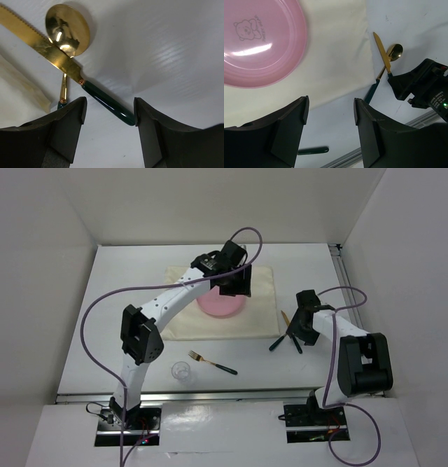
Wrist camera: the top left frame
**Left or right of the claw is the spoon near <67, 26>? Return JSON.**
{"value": "left"}

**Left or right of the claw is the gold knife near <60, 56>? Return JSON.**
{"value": "left"}

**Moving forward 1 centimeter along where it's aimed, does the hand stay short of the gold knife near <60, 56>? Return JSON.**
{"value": true}

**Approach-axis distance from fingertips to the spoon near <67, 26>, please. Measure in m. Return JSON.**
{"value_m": 0.031}

